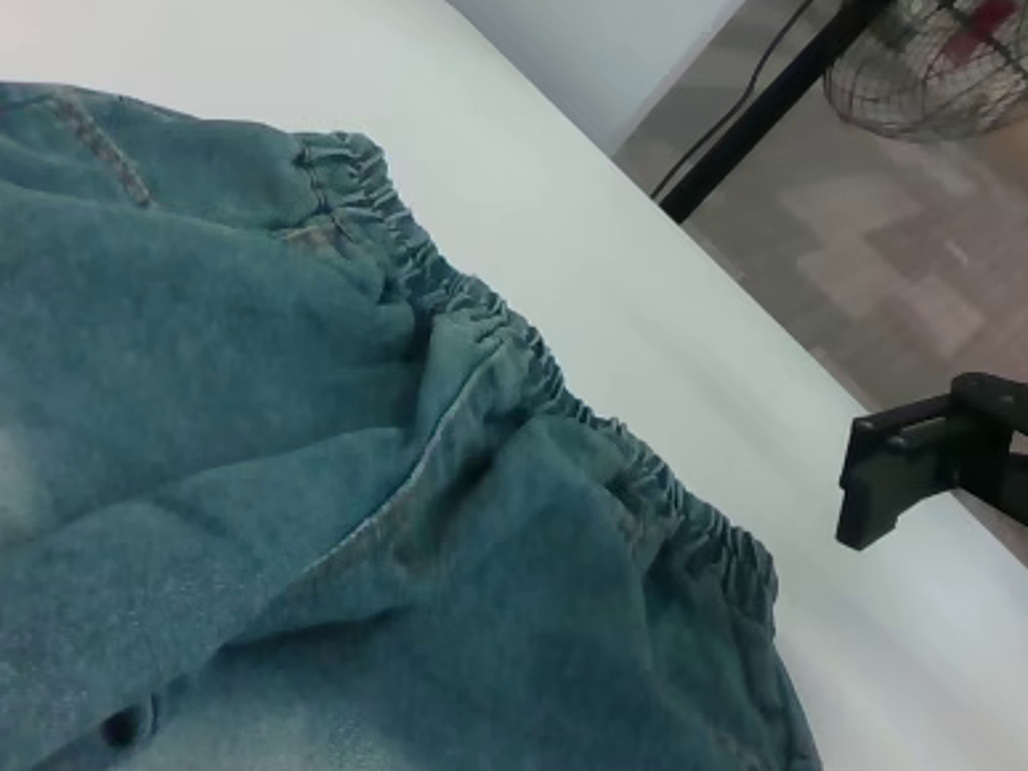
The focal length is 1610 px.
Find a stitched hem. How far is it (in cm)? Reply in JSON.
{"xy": [343, 168], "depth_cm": 53.9}
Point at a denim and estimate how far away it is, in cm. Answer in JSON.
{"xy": [184, 594], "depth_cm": 30.9}
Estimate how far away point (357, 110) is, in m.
0.677
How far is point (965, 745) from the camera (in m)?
0.595
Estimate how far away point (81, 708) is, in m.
0.277
